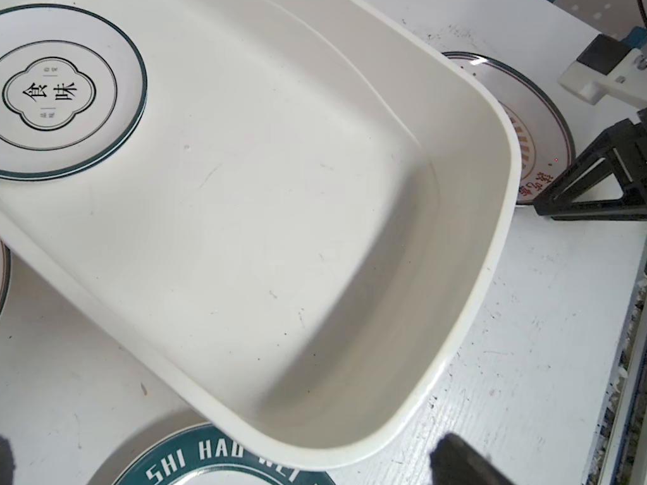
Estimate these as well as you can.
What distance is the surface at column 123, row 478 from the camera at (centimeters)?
25cm
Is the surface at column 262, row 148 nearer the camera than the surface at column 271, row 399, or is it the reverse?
the surface at column 271, row 399
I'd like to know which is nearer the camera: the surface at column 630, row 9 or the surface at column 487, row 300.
the surface at column 487, row 300
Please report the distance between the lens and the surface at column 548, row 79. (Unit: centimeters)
56cm
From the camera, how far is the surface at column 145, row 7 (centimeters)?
41cm
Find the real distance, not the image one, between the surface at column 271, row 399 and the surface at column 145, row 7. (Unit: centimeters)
38cm
